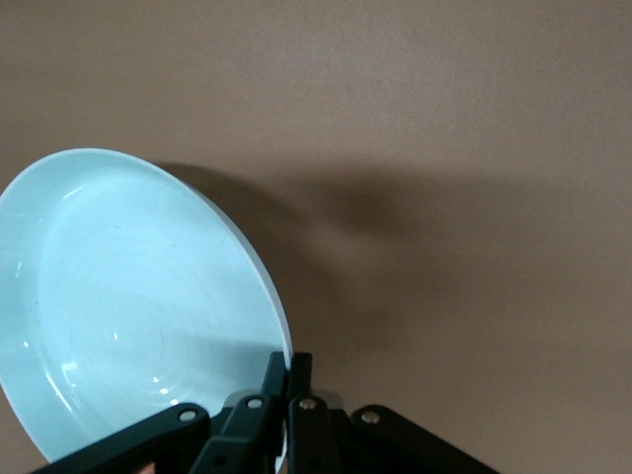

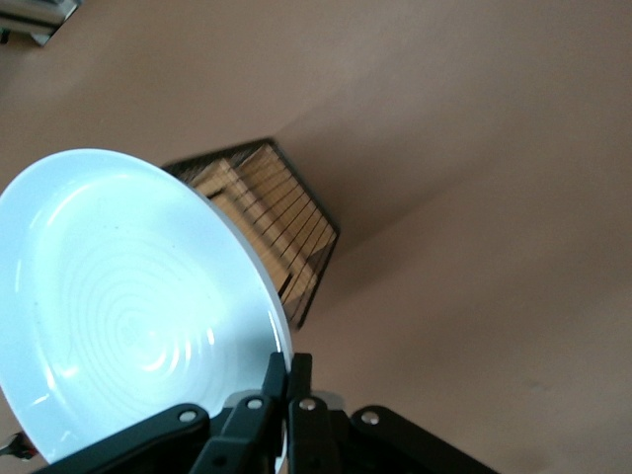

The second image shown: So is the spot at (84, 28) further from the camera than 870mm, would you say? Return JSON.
{"result": false}
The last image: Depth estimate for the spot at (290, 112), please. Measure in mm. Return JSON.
{"result_mm": 480}
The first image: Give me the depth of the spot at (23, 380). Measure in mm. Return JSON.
{"result_mm": 199}
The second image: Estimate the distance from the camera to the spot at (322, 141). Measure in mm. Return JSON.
{"result_mm": 486}
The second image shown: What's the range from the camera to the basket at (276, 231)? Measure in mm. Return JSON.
{"result_mm": 358}
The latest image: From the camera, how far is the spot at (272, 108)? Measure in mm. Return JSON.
{"result_mm": 482}
